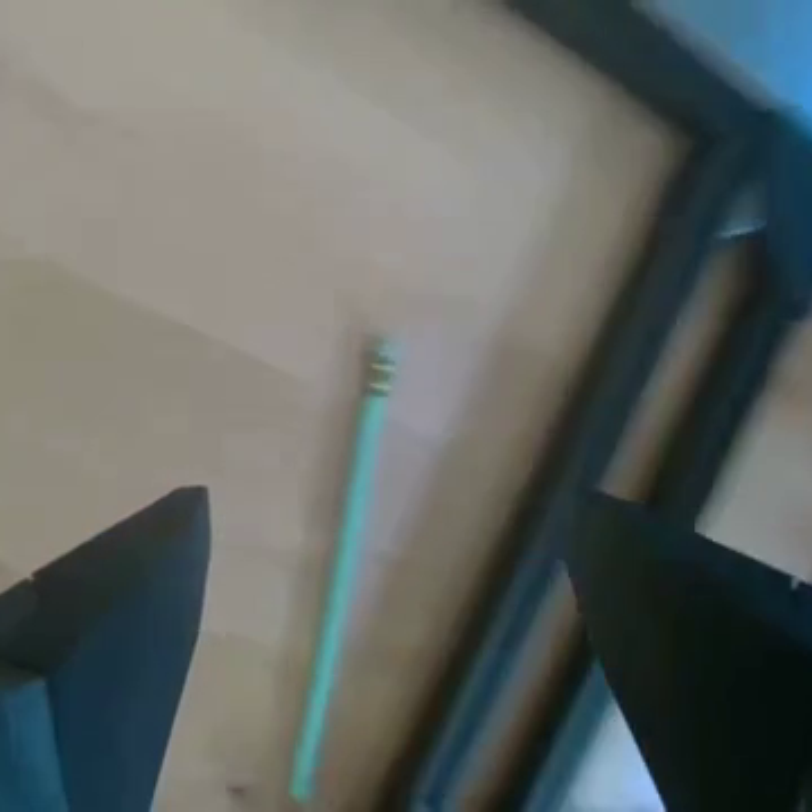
the thin green stick at (339, 574) depth value	26.1 cm
side shift to align with the thin green stick at (339, 574)	0.8 cm to the left
